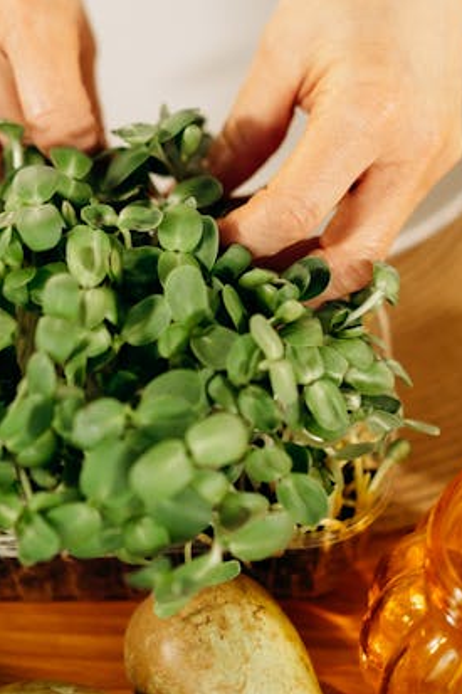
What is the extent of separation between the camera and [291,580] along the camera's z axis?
674 millimetres

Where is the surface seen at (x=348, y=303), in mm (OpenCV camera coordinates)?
(55, -21, 593)

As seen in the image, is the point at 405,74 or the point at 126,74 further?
the point at 126,74

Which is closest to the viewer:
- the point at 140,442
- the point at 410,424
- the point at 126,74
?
the point at 140,442

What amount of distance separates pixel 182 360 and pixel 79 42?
255 mm

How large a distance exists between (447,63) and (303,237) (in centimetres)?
14

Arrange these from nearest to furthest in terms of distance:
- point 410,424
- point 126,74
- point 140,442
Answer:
point 140,442, point 410,424, point 126,74

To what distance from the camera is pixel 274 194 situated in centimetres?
59

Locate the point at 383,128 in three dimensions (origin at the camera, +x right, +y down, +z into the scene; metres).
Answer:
(0.08, -0.11, 0.62)

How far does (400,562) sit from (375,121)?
8.6 inches

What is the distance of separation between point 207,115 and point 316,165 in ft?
0.95

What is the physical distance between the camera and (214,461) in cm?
48

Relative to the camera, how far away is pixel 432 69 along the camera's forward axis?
2.14 ft

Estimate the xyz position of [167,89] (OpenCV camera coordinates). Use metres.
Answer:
(-0.05, -0.18, 0.90)

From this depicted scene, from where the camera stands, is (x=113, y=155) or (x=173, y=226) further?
(x=113, y=155)

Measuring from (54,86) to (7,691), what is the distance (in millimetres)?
308

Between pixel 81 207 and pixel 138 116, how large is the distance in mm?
314

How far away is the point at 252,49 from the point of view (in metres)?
0.92

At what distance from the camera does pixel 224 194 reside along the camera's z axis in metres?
0.68

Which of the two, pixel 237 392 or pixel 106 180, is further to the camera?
pixel 106 180

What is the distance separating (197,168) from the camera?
25.7 inches

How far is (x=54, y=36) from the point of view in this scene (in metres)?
0.68

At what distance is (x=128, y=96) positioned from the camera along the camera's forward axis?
0.89m
